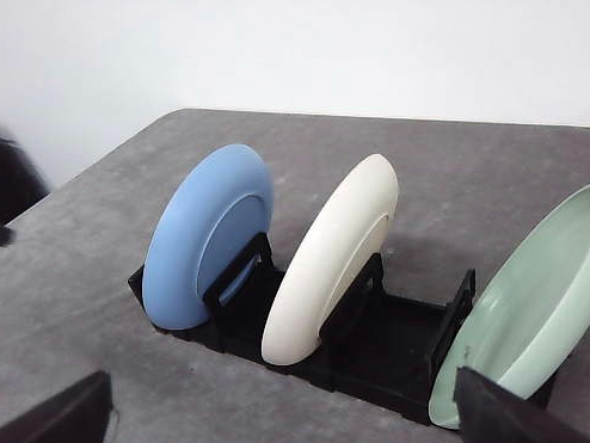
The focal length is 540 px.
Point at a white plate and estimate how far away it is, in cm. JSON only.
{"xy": [349, 228], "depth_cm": 37.3}
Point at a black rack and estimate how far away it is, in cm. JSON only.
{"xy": [386, 343], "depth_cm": 50.3}
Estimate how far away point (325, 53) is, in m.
0.843
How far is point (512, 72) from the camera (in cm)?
70.2
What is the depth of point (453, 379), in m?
0.432
